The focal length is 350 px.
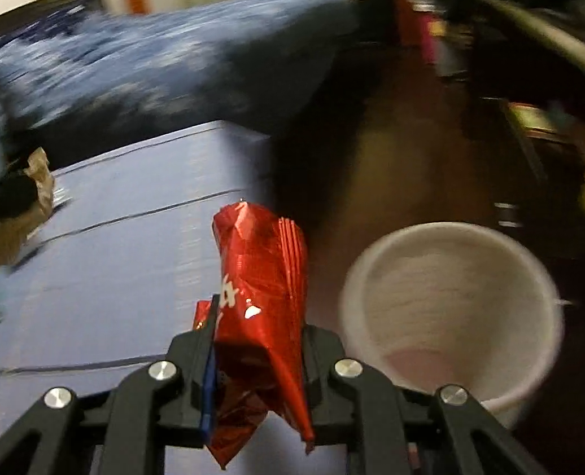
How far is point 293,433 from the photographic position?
6.45 inches

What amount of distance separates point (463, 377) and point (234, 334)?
47.6 cm

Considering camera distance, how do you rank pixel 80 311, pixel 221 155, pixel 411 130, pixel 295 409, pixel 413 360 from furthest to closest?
pixel 411 130
pixel 413 360
pixel 221 155
pixel 80 311
pixel 295 409

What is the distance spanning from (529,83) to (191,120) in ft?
2.805

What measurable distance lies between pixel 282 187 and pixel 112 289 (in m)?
0.990

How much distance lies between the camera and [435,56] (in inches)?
71.38

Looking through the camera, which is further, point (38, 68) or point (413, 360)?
point (38, 68)

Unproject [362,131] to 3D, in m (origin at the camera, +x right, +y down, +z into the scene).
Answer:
(0.316, -0.462, 1.457)

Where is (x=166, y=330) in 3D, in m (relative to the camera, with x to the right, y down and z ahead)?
(-0.085, 0.065, 0.220)

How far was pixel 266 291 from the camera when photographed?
98mm

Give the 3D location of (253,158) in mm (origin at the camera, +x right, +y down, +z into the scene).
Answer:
(-61, -124, 537)

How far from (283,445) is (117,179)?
36.0 cm

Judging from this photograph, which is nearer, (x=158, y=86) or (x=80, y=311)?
(x=80, y=311)

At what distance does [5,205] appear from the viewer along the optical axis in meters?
0.111

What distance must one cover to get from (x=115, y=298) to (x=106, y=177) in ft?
0.725

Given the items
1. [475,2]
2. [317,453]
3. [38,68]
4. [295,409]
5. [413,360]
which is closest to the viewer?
[295,409]

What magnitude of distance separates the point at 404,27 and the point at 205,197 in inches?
105.56

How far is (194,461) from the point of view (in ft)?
0.504

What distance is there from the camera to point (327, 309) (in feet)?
2.721

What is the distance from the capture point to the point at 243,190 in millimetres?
340

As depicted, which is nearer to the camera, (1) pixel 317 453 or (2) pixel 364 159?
(1) pixel 317 453

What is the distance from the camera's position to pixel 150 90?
0.558 m

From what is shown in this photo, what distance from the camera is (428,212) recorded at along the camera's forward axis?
3.371 feet
